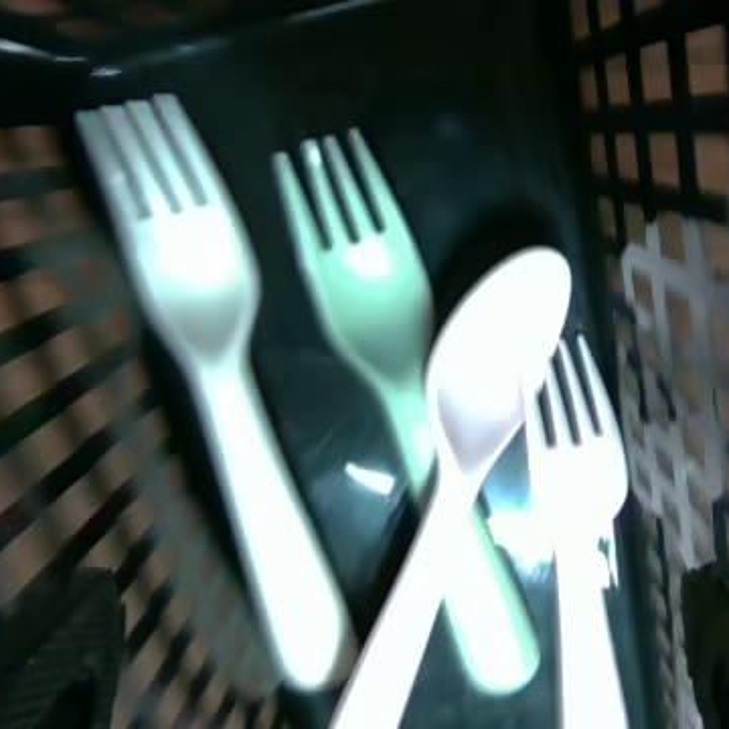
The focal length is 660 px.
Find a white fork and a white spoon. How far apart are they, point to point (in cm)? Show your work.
White fork: at (219, 347), depth ≈ 15.2 cm
White spoon: at (478, 385), depth ≈ 14.8 cm
Difference in the image plane ≈ 6.0 cm
Depth difference = 15.2 - 14.8 = 0.4 cm
Distance = √(difference in the image plane² + depth difference²) = √(6.0² + 0.4²) = 6.0 cm
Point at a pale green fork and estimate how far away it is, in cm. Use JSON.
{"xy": [369, 304], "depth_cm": 15.3}
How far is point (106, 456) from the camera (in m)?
0.127
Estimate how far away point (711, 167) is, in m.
0.092
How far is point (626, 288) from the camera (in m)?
0.131
